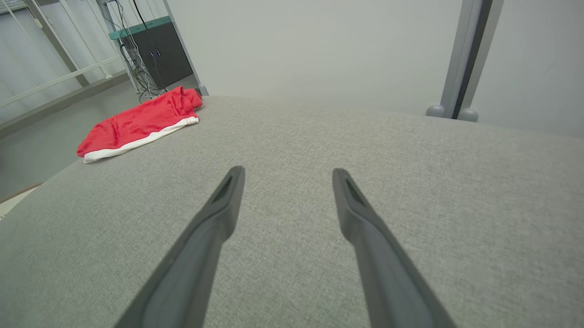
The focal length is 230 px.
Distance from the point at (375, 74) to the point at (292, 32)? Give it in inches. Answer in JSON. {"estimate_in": 10.8}
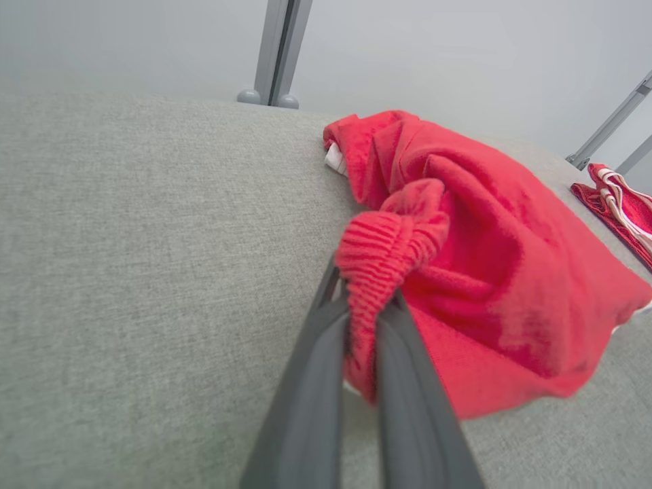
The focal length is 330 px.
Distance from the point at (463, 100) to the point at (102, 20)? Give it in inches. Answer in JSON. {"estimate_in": 26.3}
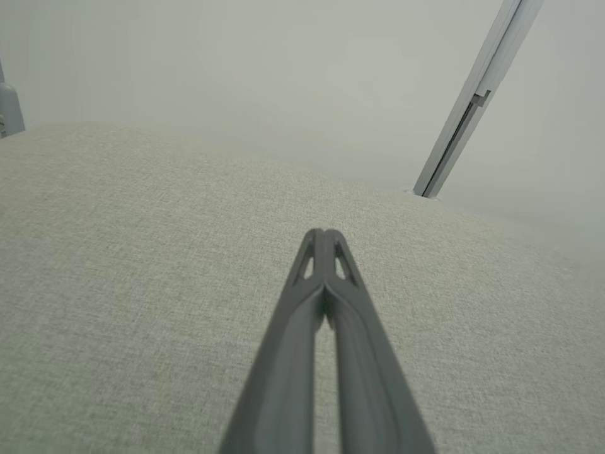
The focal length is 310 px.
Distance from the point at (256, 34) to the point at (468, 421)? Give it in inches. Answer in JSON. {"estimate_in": 26.7}
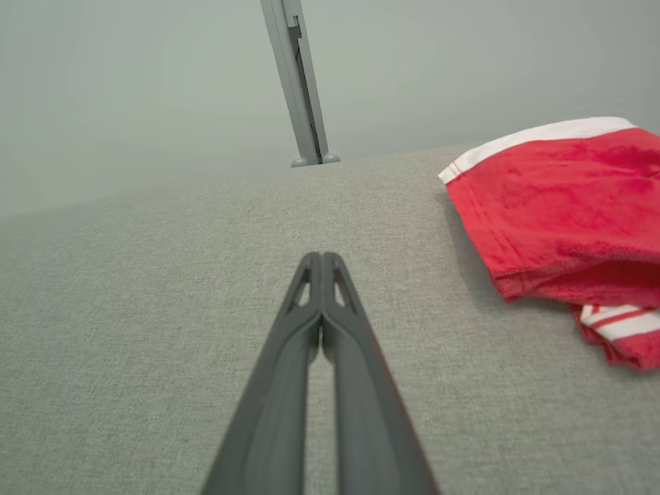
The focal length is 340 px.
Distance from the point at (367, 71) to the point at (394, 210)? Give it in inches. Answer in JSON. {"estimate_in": 16.2}
